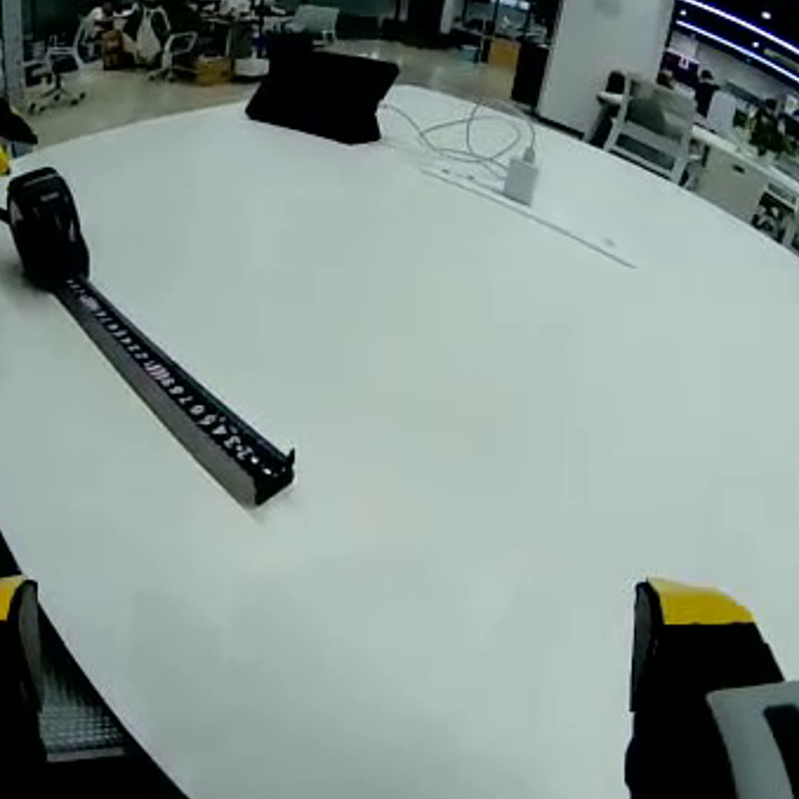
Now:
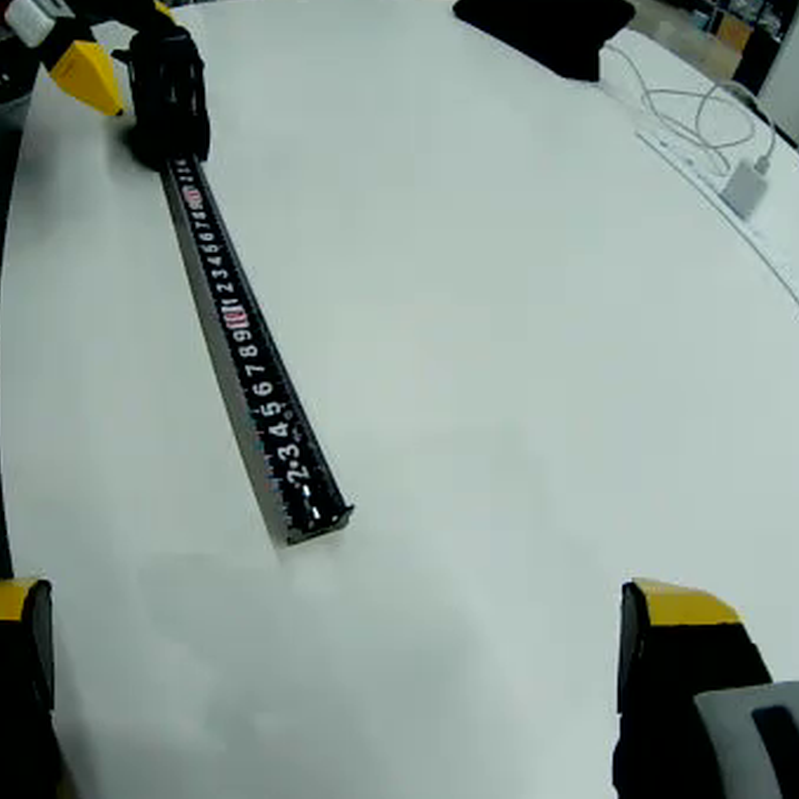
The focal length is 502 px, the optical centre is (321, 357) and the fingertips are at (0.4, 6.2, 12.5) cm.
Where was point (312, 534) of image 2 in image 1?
[272, 492]
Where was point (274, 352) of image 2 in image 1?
[195, 384]
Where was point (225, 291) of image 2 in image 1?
[142, 357]
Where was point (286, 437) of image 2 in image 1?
[227, 433]
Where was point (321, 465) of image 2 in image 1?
[259, 440]
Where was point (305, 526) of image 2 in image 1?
[264, 486]
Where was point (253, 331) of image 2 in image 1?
[174, 376]
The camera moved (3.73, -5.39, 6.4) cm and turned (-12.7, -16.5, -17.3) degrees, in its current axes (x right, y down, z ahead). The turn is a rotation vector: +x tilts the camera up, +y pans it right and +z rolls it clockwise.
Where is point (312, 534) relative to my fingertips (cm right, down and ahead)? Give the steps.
Match in image 1: (272, 492)
Lens distortion: small
With the camera's turn undone = (272, 492) rotated by (12.7, 16.5, 17.3) degrees = (395, 381)
Parallax in y = 381 - 534 = -153 px
Pixels from centre = 381 - 357 = 24 px
Depth = (focal length * move down - pixels from centre * move ahead) / parallax = (502 * (-5.39) - 24 * 6.4) / (-153) = (-2705.78 - 153.6) / (-153) = -2859.38 / (-153) = 18.7 cm
Right of the camera ~ -0.3 cm
Down from the camera ~ 6.9 cm
Offset = (right, down, depth) - fingertips = (-0.3, 6.9, 18.7) - (0.4, 6.2, 12.5) = (-0.7, 0.7, 6.2) cm
Between the fingers? no
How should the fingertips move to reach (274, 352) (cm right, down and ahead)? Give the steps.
Match in image 1: (195, 384)
Lens distortion: small
With the camera's turn undone = (195, 384) rotated by (12.7, 16.5, 17.3) degrees = (354, 257)
Parallax in y = 257 - 352 = -95 px
Pixels from centre = 257 - 357 = -100 px
Depth = (focal length * move down - pixels from centre * move ahead) / parallax = (502 * (-5.39) - (-100) * 6.4) / (-95) = (-2705.78 - (-640)) / (-95) = -2065.78 / (-95) = 21.7 cm
Right of the camera = (x - centre x) * depth / focal length = (274 - 321) * 21.7 / 502 = -2.0 cm
Down from the camera = (y - centre y) * depth / focal length = (352 - 357) * 21.7 / 502 = -0.2 cm
Offset = (right, down, depth) - fingertips = (-2.0, -0.2, 21.7) - (0.4, 6.2, 12.5) = (-2.4, -6.4, 9.2) cm
Between the fingers? no
